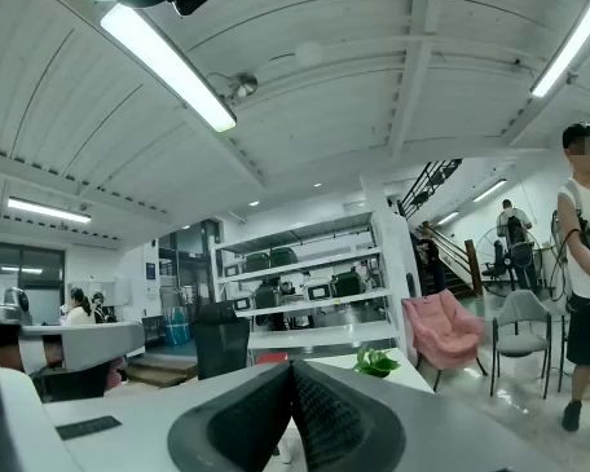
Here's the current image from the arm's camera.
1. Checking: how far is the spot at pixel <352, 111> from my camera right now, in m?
2.019
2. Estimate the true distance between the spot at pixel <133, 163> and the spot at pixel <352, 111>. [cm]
261.8
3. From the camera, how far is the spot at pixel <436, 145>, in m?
2.461
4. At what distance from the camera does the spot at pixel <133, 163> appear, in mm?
1950
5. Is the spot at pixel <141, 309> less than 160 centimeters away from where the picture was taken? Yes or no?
No.
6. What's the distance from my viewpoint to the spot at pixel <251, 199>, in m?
3.084
